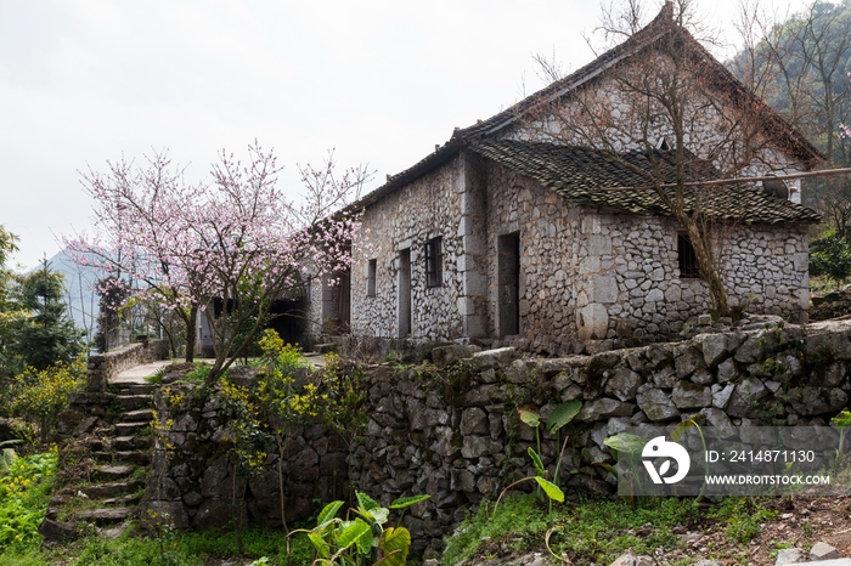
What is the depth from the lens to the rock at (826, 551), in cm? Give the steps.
Opposite edges: (808, 554), (840, 553)
True size across the view ≈ 15.6 cm
Size in pixels = √((840 − 808)² + (554 − 553)²) = 32 px
Focal length ≈ 600 px
Depth = focal length × true size ÷ size in pixels = 600 × 15.6 ÷ 32 = 292.5 cm
